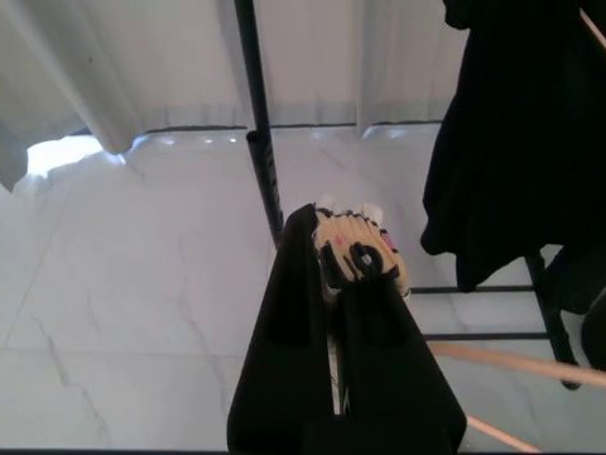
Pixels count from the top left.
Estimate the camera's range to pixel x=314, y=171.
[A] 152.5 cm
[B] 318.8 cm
A
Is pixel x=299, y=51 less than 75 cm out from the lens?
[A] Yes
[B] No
B
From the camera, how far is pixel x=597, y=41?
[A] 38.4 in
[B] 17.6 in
B
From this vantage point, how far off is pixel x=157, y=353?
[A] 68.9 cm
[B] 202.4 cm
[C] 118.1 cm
C
